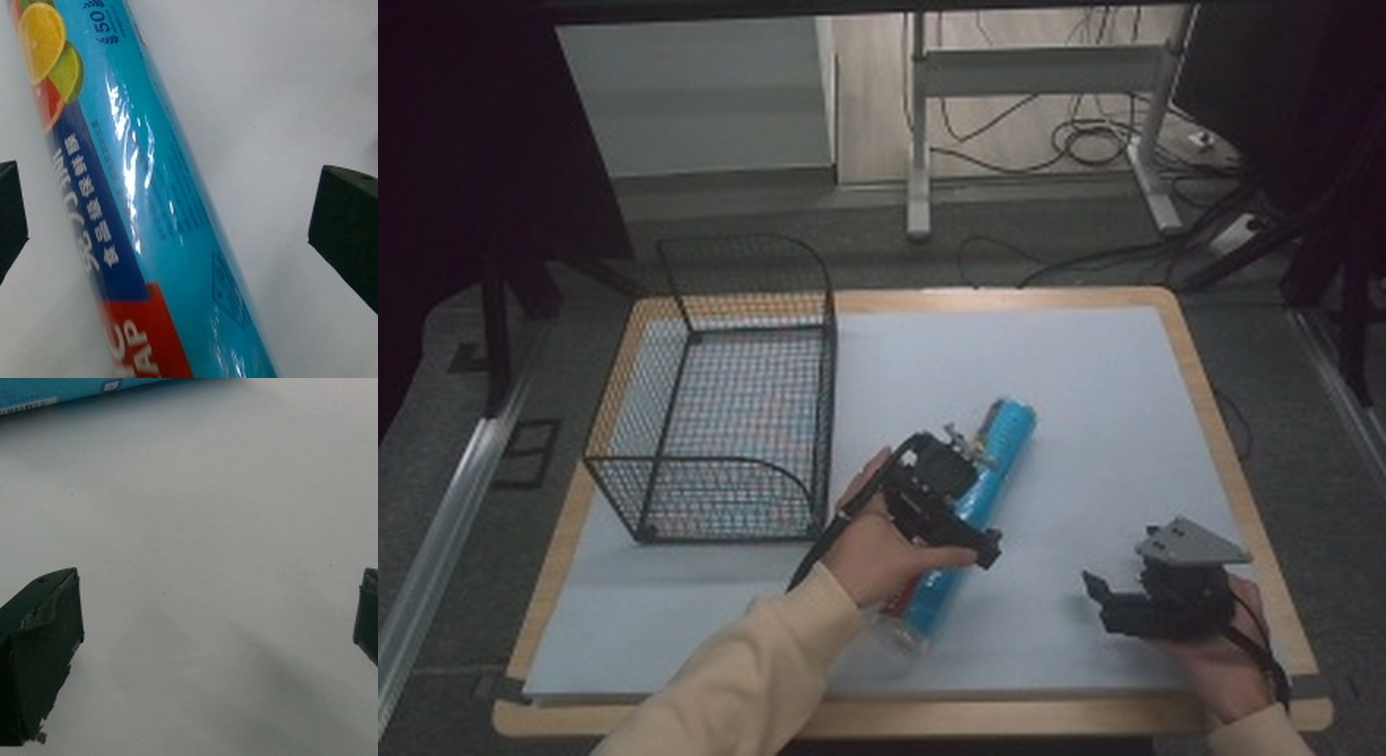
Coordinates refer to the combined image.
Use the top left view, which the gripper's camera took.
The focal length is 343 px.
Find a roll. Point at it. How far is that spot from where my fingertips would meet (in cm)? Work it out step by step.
Where the fingertips would meet: at (160, 174), depth ≈ 10.8 cm
Roll: at (150, 196), depth ≈ 11.8 cm
Ahead = object depth − fingertip depth = 11.8 − 10.8 = 1.0 cm
Right of the fingertips ≈ -0.3 cm
Down from the fingertips ≈ 0.7 cm
Straight-line distance = √(ahead² + right² + down²) = √(1.0² + (-0.3)² + 0.7²) = 1.3 cm
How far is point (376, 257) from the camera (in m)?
0.074
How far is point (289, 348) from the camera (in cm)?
16.1
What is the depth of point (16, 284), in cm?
16.8
